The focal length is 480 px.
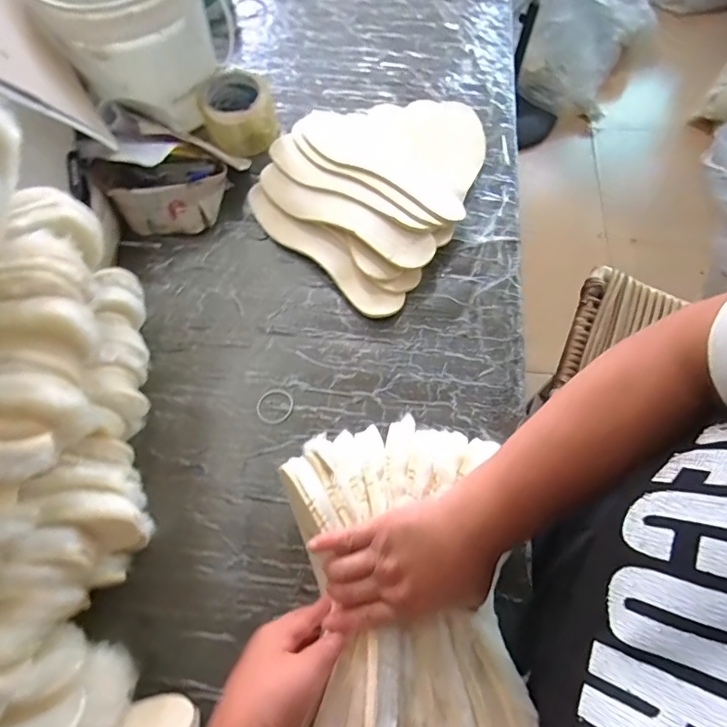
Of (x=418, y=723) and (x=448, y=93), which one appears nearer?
(x=418, y=723)

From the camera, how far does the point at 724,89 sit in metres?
1.740

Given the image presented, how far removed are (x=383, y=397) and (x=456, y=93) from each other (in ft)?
1.709

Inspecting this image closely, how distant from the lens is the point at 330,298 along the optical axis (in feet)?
2.033

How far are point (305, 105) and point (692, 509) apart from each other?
75.1 cm

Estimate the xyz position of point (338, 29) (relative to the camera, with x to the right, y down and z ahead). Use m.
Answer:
(-0.043, -0.569, 0.815)

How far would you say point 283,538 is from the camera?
50.6 cm

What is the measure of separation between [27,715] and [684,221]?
2039 millimetres

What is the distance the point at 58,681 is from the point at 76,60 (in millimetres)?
668

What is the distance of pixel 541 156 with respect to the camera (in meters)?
1.781

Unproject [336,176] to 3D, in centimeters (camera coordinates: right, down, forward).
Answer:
(-3.6, -25.2, 64.8)

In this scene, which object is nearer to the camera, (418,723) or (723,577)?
(723,577)

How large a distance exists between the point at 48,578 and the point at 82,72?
586 millimetres

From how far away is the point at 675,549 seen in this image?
0.217 meters

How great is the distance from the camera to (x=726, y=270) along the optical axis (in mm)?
1212

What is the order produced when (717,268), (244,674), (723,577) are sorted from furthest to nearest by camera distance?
(717,268) > (244,674) > (723,577)

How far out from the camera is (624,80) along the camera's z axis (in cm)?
186.5

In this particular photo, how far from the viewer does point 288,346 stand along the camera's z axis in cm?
59.4

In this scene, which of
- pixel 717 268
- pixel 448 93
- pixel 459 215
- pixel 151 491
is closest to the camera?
pixel 151 491

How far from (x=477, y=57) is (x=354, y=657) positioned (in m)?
0.862

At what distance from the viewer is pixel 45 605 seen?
1.202ft

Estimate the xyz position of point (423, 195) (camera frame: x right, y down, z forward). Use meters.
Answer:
(0.077, -0.218, 0.622)

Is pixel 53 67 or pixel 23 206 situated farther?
pixel 53 67
